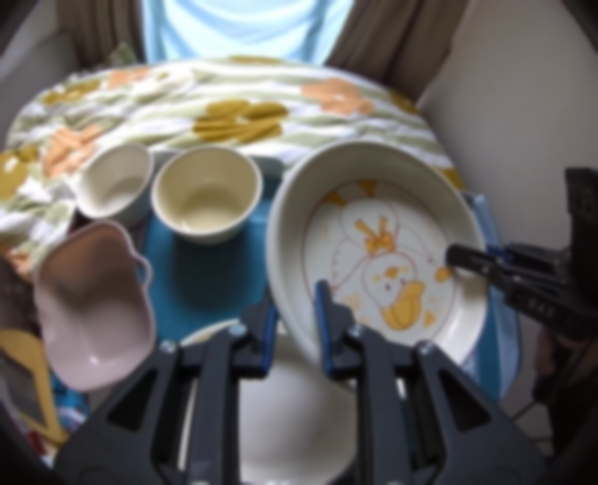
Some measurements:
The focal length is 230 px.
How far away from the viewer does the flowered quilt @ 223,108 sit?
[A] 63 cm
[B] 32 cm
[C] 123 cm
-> [A] 63 cm
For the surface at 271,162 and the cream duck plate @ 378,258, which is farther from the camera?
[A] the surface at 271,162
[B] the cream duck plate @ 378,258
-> [A] the surface at 271,162
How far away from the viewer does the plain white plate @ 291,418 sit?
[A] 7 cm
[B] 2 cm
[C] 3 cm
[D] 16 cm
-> [D] 16 cm
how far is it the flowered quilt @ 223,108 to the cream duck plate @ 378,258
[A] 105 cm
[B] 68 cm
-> [B] 68 cm
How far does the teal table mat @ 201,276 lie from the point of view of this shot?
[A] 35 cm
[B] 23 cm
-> [B] 23 cm
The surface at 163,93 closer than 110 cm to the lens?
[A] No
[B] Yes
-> [B] Yes
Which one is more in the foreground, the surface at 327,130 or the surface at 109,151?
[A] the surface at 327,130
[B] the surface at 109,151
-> [B] the surface at 109,151
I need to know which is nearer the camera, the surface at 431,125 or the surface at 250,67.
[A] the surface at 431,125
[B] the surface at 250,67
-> [B] the surface at 250,67
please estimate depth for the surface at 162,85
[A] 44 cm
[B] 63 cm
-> [B] 63 cm
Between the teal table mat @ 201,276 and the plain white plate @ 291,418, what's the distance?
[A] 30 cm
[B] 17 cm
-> [B] 17 cm
